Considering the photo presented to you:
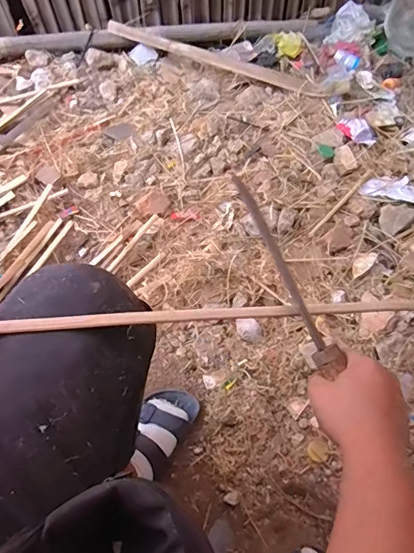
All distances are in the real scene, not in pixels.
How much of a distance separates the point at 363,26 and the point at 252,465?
1.294 meters

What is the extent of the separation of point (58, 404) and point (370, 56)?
1330 millimetres

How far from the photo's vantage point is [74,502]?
0.294 m

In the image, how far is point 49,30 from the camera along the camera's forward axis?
1271 millimetres

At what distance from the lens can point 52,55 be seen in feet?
4.109

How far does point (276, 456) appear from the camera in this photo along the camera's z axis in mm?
731

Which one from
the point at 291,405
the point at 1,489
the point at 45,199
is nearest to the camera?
the point at 1,489

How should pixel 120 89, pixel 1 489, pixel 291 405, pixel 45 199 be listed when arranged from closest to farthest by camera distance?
pixel 1 489
pixel 291 405
pixel 45 199
pixel 120 89

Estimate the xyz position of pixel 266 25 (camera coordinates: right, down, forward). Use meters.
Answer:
(0.187, -0.776, 1.339)

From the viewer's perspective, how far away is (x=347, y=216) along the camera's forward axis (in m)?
0.959

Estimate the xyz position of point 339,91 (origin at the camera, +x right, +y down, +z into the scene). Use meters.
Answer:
(0.363, -0.500, 1.148)

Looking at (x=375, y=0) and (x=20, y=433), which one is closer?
(x=20, y=433)

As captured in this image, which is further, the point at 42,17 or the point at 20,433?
the point at 42,17

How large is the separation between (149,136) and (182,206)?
10.01 inches

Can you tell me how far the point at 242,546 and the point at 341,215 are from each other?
2.332 ft

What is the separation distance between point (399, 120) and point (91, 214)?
2.779 ft

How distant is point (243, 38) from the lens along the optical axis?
1335 mm

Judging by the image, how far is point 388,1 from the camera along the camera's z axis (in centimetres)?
128.9

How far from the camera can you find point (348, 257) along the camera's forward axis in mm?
906

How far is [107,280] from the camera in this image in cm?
45.7

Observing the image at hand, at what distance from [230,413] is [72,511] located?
19.80 inches

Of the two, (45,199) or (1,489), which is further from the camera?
(45,199)

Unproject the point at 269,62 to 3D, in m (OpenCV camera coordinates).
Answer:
(0.191, -0.637, 1.282)
